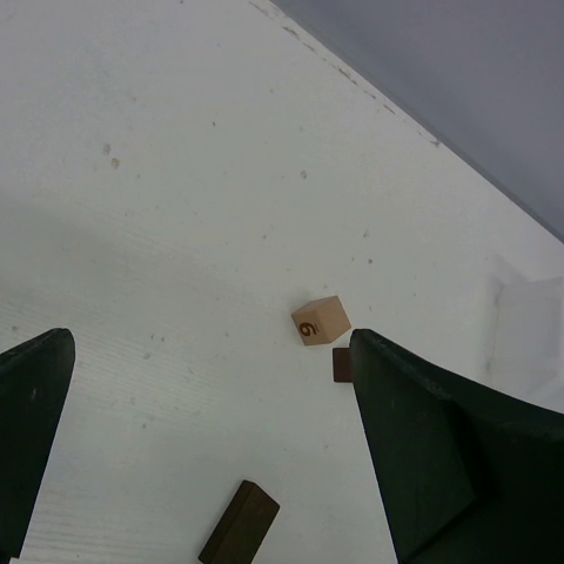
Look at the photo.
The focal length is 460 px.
If I put my fingers on the left side of the numbered tan cube at pixel (x=322, y=322), from the camera's view, are they between the numbered tan cube at pixel (x=322, y=322) and the small dark block at pixel (x=236, y=539)?
Answer: yes
Would pushing the numbered tan cube at pixel (x=322, y=322) toward the gripper mean moving it leftward in the camera's view?
Answer: yes
Suppose the picture is drawn on a screen starting at its bottom row. Which shows up first, the small dark block at pixel (x=236, y=539) or the numbered tan cube at pixel (x=322, y=322)?
Answer: the small dark block
